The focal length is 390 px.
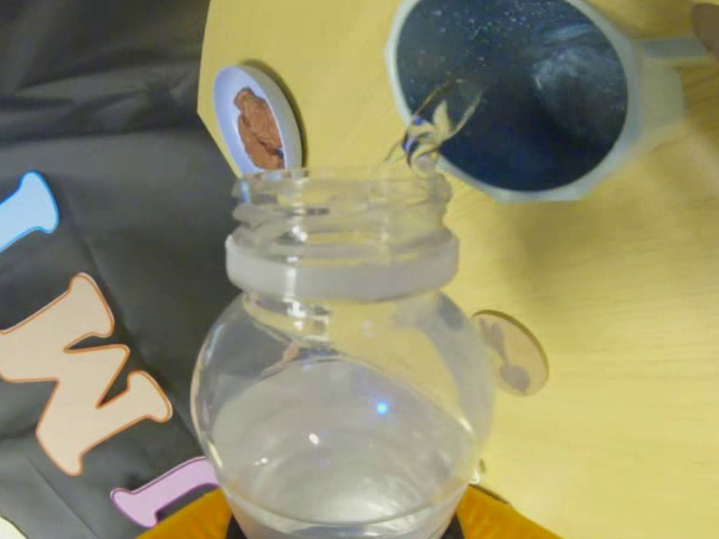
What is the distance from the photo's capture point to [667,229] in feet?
0.509

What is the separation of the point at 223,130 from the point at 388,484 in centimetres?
58.0

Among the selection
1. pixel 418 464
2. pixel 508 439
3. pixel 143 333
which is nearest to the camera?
pixel 418 464

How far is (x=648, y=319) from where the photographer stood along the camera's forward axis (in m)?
0.185

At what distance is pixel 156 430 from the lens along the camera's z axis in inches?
23.92

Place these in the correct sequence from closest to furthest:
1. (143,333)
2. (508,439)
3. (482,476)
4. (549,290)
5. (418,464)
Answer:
1. (418,464)
2. (549,290)
3. (508,439)
4. (482,476)
5. (143,333)

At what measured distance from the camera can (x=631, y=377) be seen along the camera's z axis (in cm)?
21.3

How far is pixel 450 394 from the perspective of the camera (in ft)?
0.234

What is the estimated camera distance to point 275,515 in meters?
0.064

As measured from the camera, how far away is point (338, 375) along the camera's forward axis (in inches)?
2.61

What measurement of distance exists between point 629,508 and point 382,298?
0.407 m

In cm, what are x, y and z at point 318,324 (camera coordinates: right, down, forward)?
(-0.7, 1.1, 6.7)

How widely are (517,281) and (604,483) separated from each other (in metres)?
0.255

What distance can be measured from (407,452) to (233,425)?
0.113ft

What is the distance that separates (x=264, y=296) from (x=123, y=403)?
72.9cm

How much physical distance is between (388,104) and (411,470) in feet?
0.980

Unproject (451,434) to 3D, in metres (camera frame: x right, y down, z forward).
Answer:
(0.019, 0.037, 0.070)

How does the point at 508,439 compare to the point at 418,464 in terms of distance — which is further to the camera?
the point at 508,439

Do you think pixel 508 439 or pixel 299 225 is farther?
pixel 508 439

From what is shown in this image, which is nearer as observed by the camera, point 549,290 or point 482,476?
point 549,290

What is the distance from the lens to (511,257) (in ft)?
0.898

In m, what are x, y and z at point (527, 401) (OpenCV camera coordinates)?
(0.166, 0.140, 0.332)

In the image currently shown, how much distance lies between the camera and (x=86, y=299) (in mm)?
611
